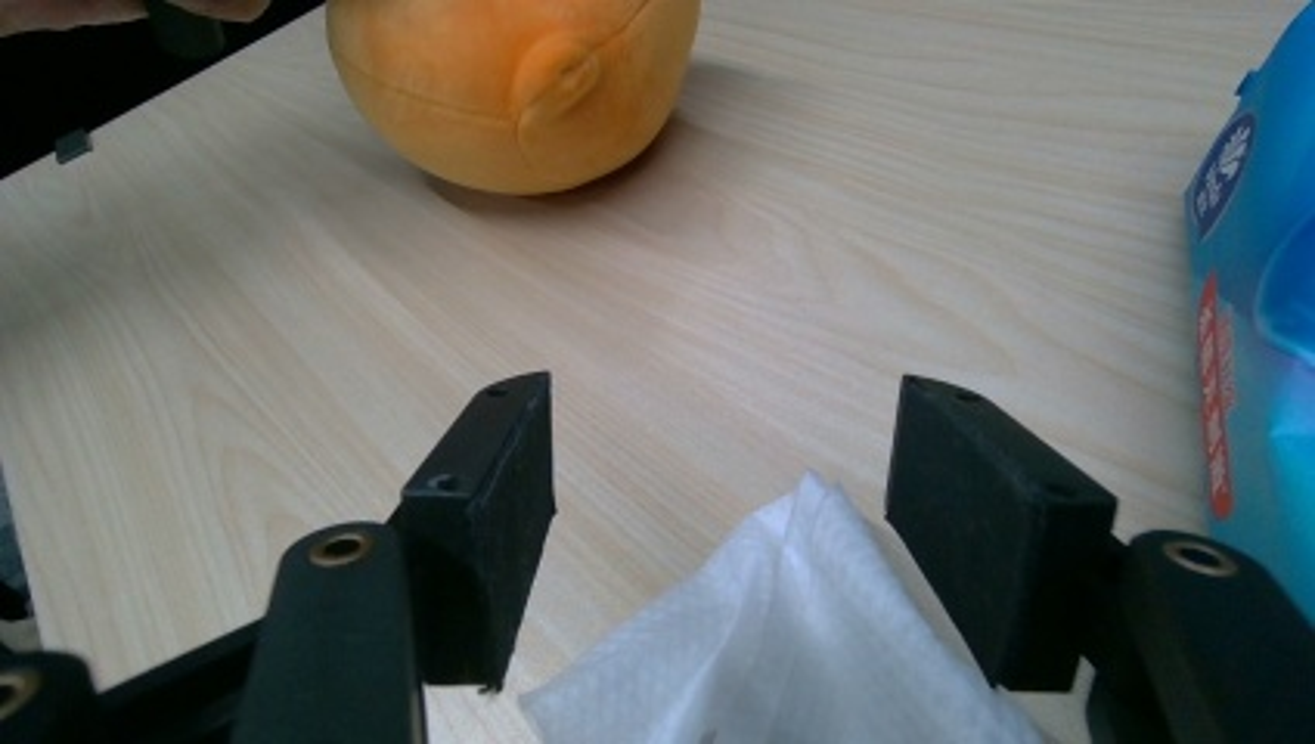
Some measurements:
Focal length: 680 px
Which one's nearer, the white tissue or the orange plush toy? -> It's the white tissue.
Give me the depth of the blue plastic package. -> Estimated at 13.8 cm.
